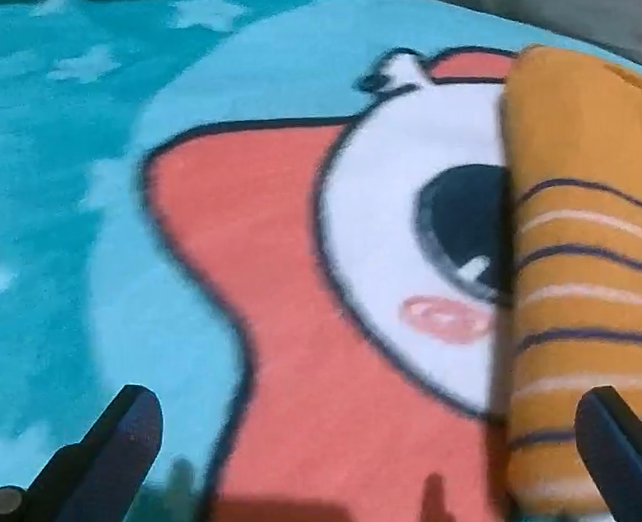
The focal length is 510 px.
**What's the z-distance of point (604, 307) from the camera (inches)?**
7.1 in

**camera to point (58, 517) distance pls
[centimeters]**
6.7 cm

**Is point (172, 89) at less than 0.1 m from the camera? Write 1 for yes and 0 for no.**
0

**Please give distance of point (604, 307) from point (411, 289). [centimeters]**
9.6 cm

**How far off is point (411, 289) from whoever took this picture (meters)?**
0.249 m

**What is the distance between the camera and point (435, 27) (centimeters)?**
36.0 cm

